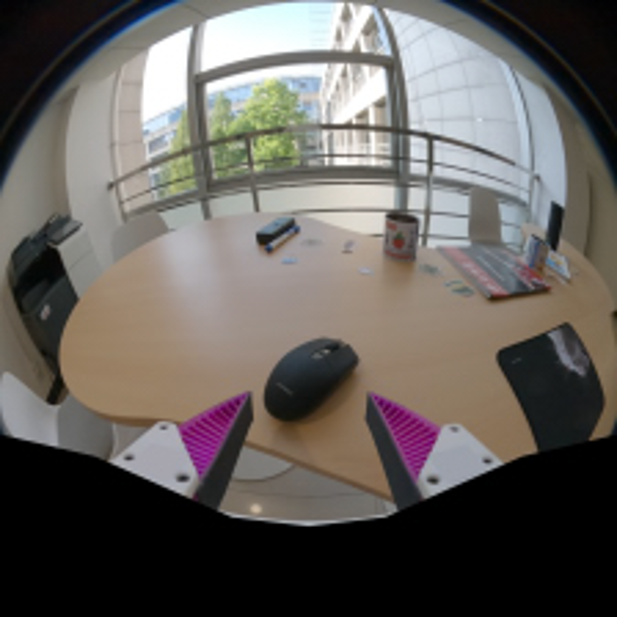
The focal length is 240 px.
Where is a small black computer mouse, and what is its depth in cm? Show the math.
Pixel: (304, 375)
Edges: (284, 356), (326, 396)
Size in pixels = √((326 - 284)² + (396 - 356)²) = 58 px
Physical size ≈ 5.6 cm
Distance from the camera = focal length · physical size / size in pixels = 240 · 5.6 / 58 = 23.2 cm
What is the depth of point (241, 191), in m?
1.605
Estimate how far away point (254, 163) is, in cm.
146.6
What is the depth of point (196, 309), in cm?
36.8
